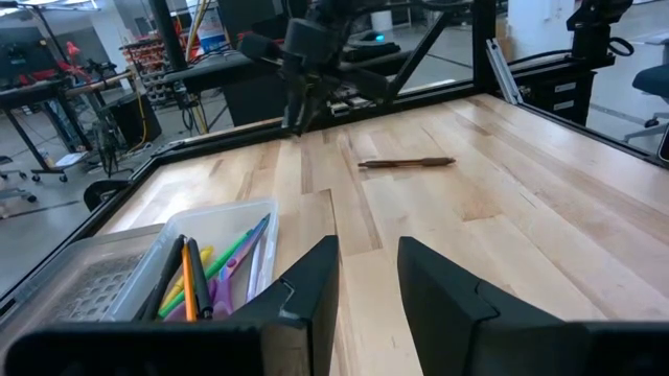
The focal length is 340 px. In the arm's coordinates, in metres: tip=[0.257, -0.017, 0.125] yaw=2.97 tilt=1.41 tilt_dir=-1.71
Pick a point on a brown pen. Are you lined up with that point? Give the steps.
Brown pen: pixel (407, 163)
Going straight down, the gripper lands: below the picture
Offset right in the picture: about 0.063 m
Offset up in the picture: about 0.374 m
Picture right, in the arm's axes = (cos(yaw), sin(yaw)) = (cos(2.97), sin(2.97)) = (-0.985, 0.171)
Picture up, in the arm's axes = (-sin(yaw), cos(yaw)) = (-0.171, -0.985)
Move = offset right * picture right + offset up * picture up = 0.063 * (-0.985, 0.171) + 0.374 * (-0.171, -0.985) = (-0.126, -0.358) m
Goal = tip + move = (0.257, -0.017) + (-0.126, -0.358) = (0.131, -0.375) m
Distance to move = sqrt((-0.126)^2 + (-0.358)^2) = 0.380 m
Lined up (within 0.02 m)? 0.380 >= 0.02, so no
